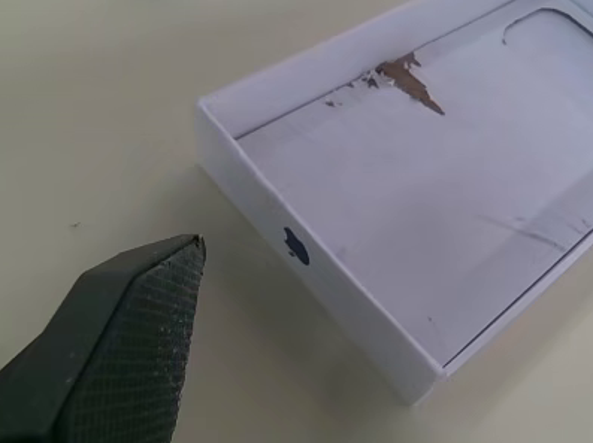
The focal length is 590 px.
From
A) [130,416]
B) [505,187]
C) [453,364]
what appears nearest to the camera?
[130,416]

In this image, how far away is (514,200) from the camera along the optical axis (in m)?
0.189

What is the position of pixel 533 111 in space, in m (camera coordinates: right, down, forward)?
(0.089, -0.042, 0.214)

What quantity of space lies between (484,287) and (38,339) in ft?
0.431

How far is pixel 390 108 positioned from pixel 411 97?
1.0cm

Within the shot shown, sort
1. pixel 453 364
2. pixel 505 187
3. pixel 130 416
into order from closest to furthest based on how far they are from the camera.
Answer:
pixel 130 416 < pixel 453 364 < pixel 505 187

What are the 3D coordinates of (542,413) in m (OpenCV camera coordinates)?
(0.064, 0.050, 0.147)

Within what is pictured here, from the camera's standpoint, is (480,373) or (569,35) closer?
(480,373)

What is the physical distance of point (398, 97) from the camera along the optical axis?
210 mm

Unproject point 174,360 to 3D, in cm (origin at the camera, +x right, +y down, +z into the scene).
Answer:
(-1.8, 2.0, 8.9)

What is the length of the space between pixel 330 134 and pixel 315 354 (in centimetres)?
7.7

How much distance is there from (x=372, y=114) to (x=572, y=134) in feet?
0.251

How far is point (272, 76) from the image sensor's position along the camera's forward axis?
0.597ft

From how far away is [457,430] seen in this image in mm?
145

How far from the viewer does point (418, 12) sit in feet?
0.698

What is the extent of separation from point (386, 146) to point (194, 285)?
114 mm

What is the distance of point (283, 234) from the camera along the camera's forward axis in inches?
6.27

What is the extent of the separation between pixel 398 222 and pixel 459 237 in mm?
20

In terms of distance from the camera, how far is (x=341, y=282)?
0.147m

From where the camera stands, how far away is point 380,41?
0.208 meters

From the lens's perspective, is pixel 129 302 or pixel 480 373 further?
pixel 480 373

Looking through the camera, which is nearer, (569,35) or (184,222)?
(184,222)

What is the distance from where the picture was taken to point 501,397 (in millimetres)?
149
